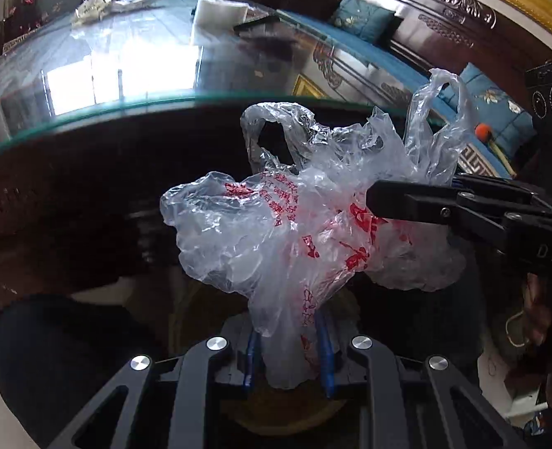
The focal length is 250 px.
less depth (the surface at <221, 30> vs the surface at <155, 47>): The surface at <155, 47>.
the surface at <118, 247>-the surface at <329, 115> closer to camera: The surface at <329, 115>.
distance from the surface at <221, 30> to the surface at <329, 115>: 293 millimetres.
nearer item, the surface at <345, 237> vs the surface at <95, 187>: The surface at <345, 237>.
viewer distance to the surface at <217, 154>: 254 millimetres.
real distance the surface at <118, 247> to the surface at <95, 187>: 96 millimetres.
